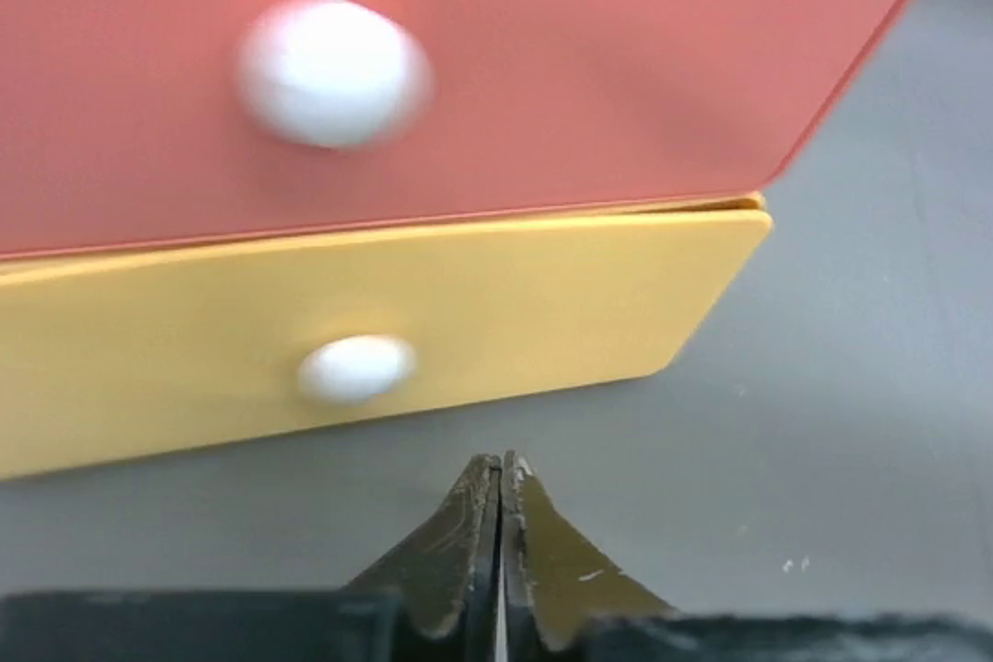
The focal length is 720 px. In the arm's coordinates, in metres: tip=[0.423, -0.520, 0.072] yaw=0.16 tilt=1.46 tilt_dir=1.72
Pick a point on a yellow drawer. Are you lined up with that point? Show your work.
Yellow drawer: at (83, 361)
Going straight down, the gripper lands at: (481, 544)
Gap right in the image ≈ -0.082 m
Gap up in the image ≈ 0.012 m
Image right, in the arm's axes = (cos(yaw), sin(yaw)) = (cos(0.16), sin(0.16)) = (0.987, 0.159)
Image up, in the arm's axes = (-sin(yaw), cos(yaw)) = (-0.159, 0.987)
Move = gap right × image right + gap up × image up = -0.082 × (0.987, 0.159) + 0.012 × (-0.159, 0.987) = (-0.083, -0.001) m
New position = tip + move = (0.423, -0.520) + (-0.083, -0.001) = (0.340, -0.521) m
Length of the move = √((-0.083)² + (-0.001)²) = 0.083 m
Lined up (within 0.02 m)? 0.083 ≥ 0.02, so no
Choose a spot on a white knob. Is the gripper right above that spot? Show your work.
White knob: at (331, 76)
Going straight down, the gripper lands at: (481, 544)
Gap right in the image ≈ -0.031 m
Gap up in the image ≈ 0.018 m
Image right, in the arm's axes = (cos(yaw), sin(yaw)) = (cos(0.16), sin(0.16)) = (0.987, 0.159)
Image up, in the arm's axes = (-sin(yaw), cos(yaw)) = (-0.159, 0.987)
Move = gap right × image right + gap up × image up = -0.031 × (0.987, 0.159) + 0.018 × (-0.159, 0.987) = (-0.033, 0.013) m
New position = tip + move = (0.423, -0.520) + (-0.033, 0.013) = (0.390, -0.507) m
Length of the move = √((-0.033)² + 0.013²) = 0.035 m
Lined up (within 0.02 m)? 0.035 ≥ 0.02, so no
